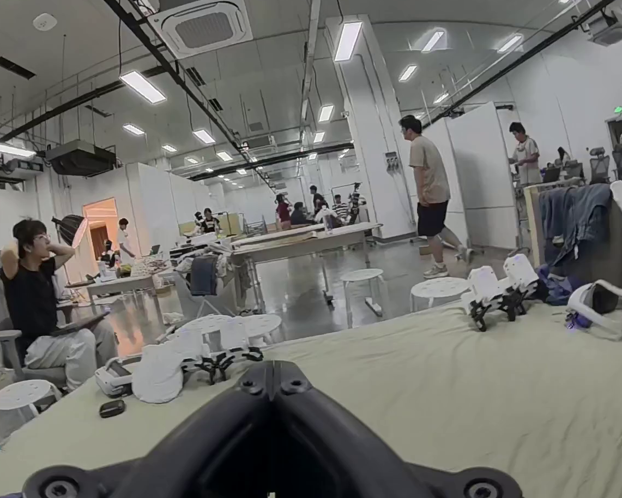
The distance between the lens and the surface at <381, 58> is 5.85 m.
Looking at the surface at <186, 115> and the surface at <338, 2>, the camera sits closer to the surface at <338, 2>.
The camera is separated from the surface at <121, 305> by 5.05 m.
